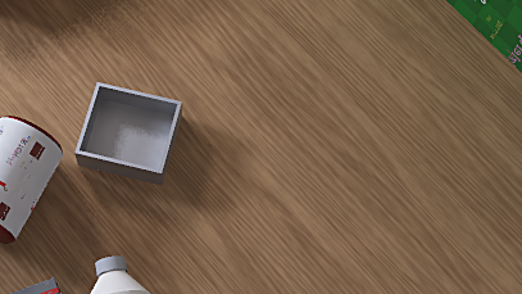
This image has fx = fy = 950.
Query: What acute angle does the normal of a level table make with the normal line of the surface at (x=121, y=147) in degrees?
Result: 0°
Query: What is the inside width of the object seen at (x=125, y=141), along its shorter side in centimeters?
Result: 7.5 cm
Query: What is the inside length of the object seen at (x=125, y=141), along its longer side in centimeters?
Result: 8.4 cm
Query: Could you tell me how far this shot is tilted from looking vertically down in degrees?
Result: 24°
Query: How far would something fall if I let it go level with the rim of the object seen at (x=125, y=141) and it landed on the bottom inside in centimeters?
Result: 3.0 cm
